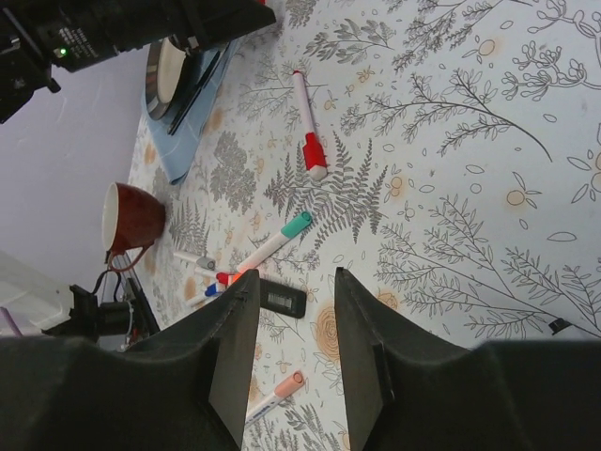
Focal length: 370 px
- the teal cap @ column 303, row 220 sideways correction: right by 3 millimeters
